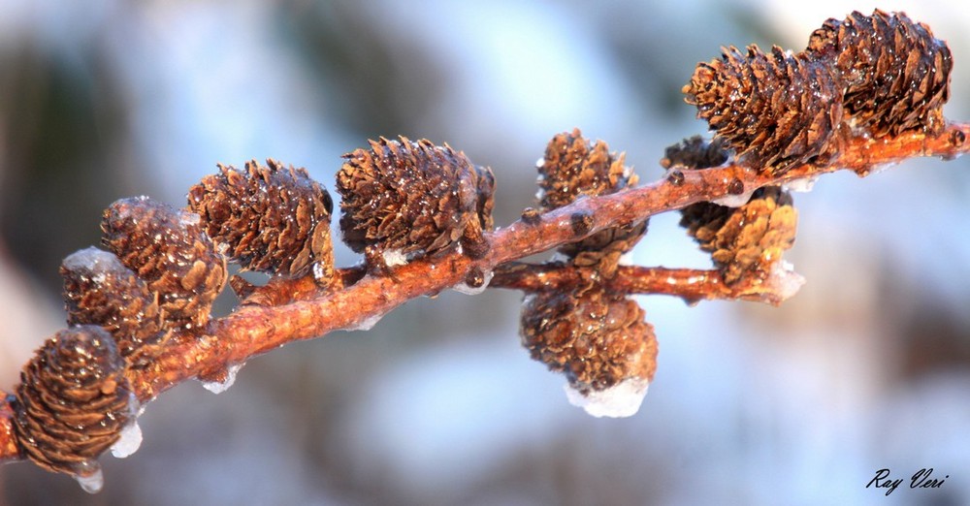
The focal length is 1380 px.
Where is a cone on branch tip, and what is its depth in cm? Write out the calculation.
Pixel: (770, 107)
Edge pixels: (693, 76), (842, 136)
Size in the image = sqrt((842 - 693)**2 + (136 - 76)**2) = 161 px
Physical size ~ 1.9 cm
Distance = focal length * physical size / size in the image = 1380 * 1.9 / 161 = 16.3 cm
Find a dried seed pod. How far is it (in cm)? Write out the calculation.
Pixel: (414, 199)
Edge pixels: (337, 189), (490, 208)
Size in the image = sqrt((490 - 337)**2 + (208 - 189)**2) = 154 px
Physical size ~ 1.8 cm
Distance = focal length * physical size / size in the image = 1380 * 1.8 / 154 = 16.1 cm
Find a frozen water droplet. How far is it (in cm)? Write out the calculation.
Pixel: (610, 398)
Edge pixels: (569, 402), (646, 394)
Size in the image = sqrt((646 - 569)**2 + (402 - 394)**2) = 77 px
Physical size ~ 1.0 cm
Distance = focal length * physical size / size in the image = 1380 * 1.0 / 77 = 17.9 cm
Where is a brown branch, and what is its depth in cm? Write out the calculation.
Pixel: (643, 282)
Edge pixels: (495, 273), (800, 282)
Size in the image = sqrt((800 - 495)**2 + (282 - 273)**2) = 305 px
Physical size ~ 4.1 cm
Distance = focal length * physical size / size in the image = 1380 * 4.1 / 305 = 18.6 cm
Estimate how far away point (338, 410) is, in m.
0.263
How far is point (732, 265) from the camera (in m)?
0.183
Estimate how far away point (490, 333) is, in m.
0.273
